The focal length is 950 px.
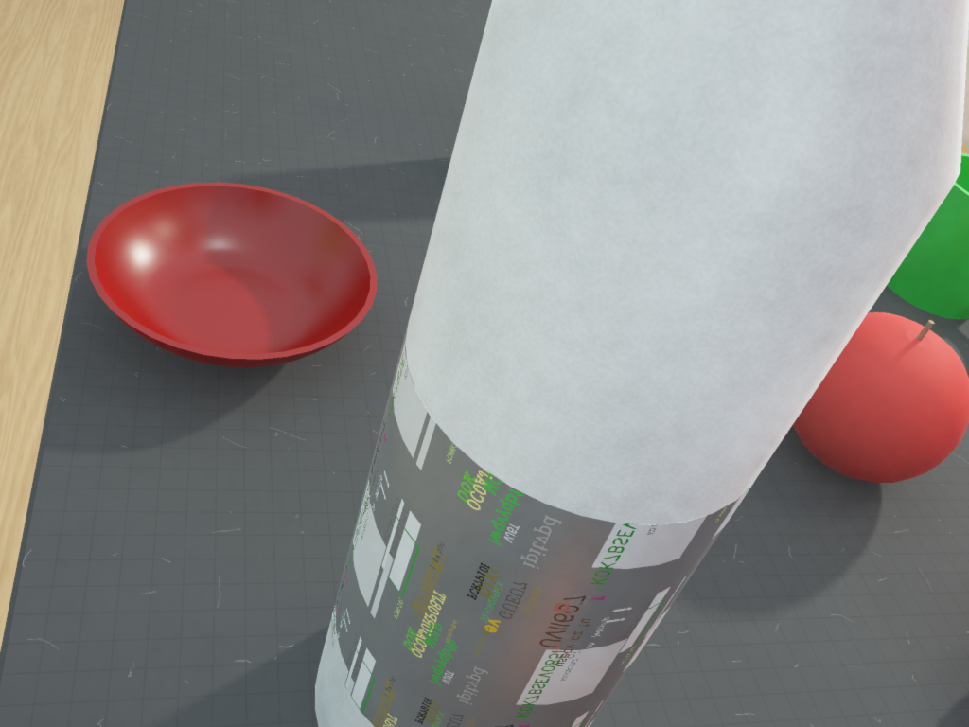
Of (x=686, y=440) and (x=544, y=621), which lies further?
(x=544, y=621)

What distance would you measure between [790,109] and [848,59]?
11 mm

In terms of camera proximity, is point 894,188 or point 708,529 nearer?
point 894,188

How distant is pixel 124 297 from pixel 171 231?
0.052 m

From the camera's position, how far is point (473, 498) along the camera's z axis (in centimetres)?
19.8

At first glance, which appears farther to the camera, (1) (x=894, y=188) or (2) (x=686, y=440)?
(2) (x=686, y=440)

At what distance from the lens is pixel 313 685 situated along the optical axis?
1.035 feet

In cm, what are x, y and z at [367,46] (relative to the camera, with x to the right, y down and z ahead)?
(-8.2, -22.2, 66.8)

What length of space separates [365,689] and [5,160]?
6.313 feet

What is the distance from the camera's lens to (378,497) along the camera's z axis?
233 mm

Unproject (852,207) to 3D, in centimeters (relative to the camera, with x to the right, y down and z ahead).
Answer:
(5.5, -2.3, 14.3)

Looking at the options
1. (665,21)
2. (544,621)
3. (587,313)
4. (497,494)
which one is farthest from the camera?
(544,621)

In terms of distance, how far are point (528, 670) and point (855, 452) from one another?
0.251 metres

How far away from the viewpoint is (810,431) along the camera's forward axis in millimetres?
437

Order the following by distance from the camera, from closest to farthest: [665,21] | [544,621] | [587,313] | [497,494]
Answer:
[665,21]
[587,313]
[497,494]
[544,621]

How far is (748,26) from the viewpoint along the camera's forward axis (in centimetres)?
13.5

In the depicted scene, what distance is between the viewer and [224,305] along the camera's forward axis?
43.3 centimetres

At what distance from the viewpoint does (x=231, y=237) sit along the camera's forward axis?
0.459 metres

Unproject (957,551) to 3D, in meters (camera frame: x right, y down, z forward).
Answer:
(0.218, 0.087, 0.441)

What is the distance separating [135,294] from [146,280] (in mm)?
13

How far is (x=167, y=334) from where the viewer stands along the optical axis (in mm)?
407

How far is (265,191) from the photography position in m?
0.461

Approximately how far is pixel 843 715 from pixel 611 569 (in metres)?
0.211
